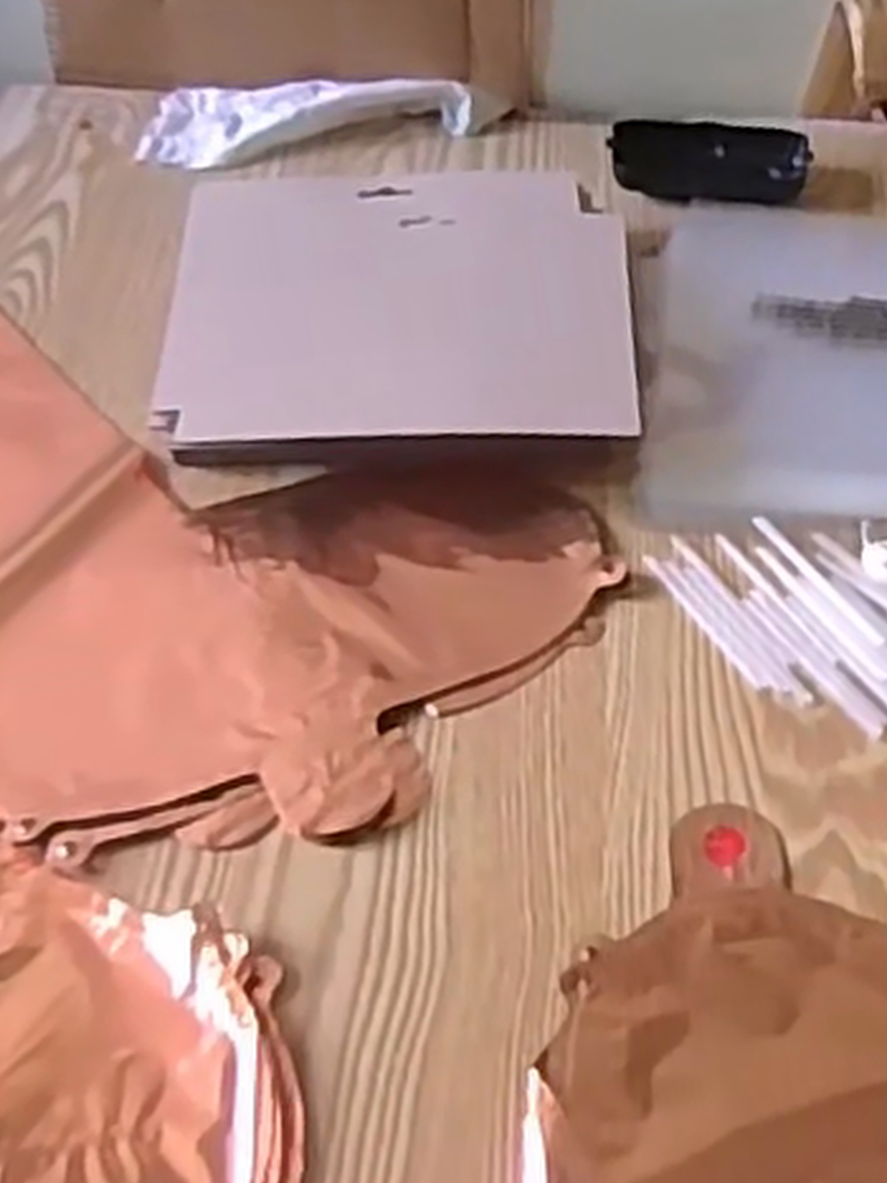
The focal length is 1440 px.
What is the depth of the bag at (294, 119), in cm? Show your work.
Opposite edges: (137, 140), (496, 115)
Real span ≈ 20.2 cm
Apparent span = sqrt((496 - 137)^2 + (140 - 115)^2) = 360 px
Depth = focal length * real span / apparent span = 1440 * 20.2 / 360 = 80.8 cm
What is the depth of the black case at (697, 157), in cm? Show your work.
Opposite edges: (610, 158), (812, 164)
Real span ≈ 11.1 cm
Apparent span = sqrt((812 - 610)^2 + (164 - 158)^2) = 202 px
Depth = focal length * real span / apparent span = 1440 * 11.1 / 202 = 79.1 cm
